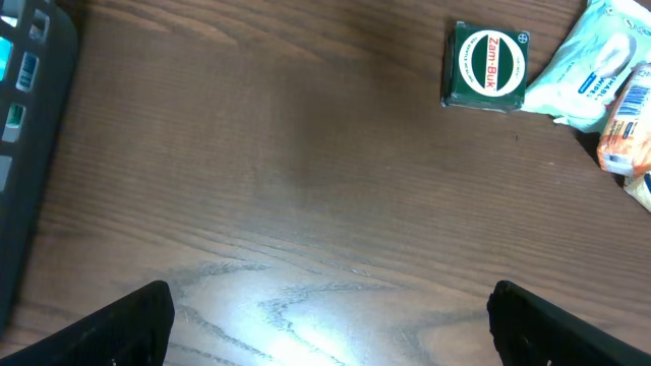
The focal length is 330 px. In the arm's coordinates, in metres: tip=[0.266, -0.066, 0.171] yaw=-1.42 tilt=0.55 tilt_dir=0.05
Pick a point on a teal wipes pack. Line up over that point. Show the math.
Teal wipes pack: pixel (604, 49)
Spot straight below the gripper: (313, 243)
Error right in the image ≈ 0.230 m
Error up in the image ≈ 0.157 m
Image right, in the arm's axes = (cos(yaw), sin(yaw)) = (cos(-1.42), sin(-1.42)) = (0.150, -0.989)
Image up, in the arm's axes = (-sin(yaw), cos(yaw)) = (0.989, 0.150)
Move = error right × image right + error up × image up = 0.230 × (0.150, -0.989) + 0.157 × (0.989, 0.150) = (0.190, -0.204) m
Goal = tip + move = (0.266, -0.066) + (0.190, -0.204) = (0.456, -0.270) m
Distance to move = √(0.190² + (-0.204)²) = 0.279 m
Lined up to begin with (within 0.02 m)? 0.279 ≥ 0.02, so no
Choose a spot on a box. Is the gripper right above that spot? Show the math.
Box: pixel (486, 51)
Spot straight below the gripper: (313, 243)
Error right in the image ≈ 0.136 m
Error up in the image ≈ 0.154 m
Image right, in the arm's axes = (cos(yaw), sin(yaw)) = (cos(-1.42), sin(-1.42)) = (0.150, -0.989)
Image up, in the arm's axes = (-sin(yaw), cos(yaw)) = (0.989, 0.150)
Move = error right × image right + error up × image up = 0.136 × (0.150, -0.989) + 0.154 × (0.989, 0.150) = (0.173, -0.111) m
Goal = tip + move = (0.266, -0.066) + (0.173, -0.111) = (0.439, -0.177) m
Distance to move = √(0.173² + (-0.111)²) = 0.206 m
Lined up (within 0.02 m)? 0.206 ≥ 0.02, so no
